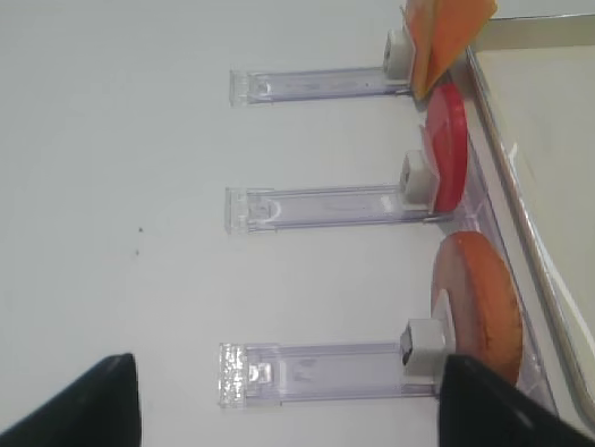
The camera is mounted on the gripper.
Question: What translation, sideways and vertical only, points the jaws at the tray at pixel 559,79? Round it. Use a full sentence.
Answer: Relative to where the gripper currently aims, the tray at pixel 559,79 lies 23 cm to the right and 3 cm up.

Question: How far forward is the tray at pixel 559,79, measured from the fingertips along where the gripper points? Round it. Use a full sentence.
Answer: Along the gripper's pointing direction, the tray at pixel 559,79 lies ahead of the fingertips by 38 cm.

